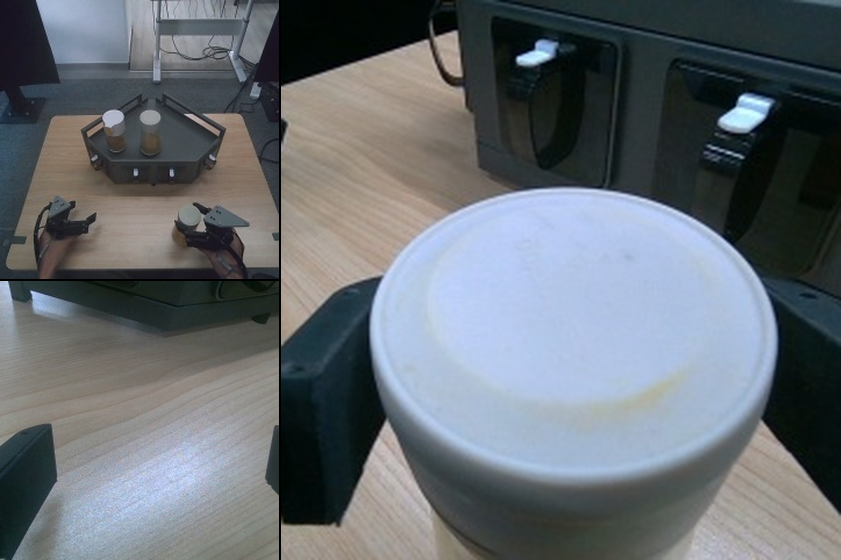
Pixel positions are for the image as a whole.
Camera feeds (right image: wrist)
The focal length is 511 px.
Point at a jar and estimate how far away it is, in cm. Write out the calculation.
Location: (573, 350)
Opposite edges: (375, 374), (771, 374)
Size in the image = 771 − 375 = 396 px
True size ≈ 4.9 cm
Depth = focal length × true size ÷ size in the image = 511 × 4.9 ÷ 396 = 6.3 cm
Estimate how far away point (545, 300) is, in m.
0.070
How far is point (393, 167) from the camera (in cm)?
33.9
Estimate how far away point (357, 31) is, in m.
1.199
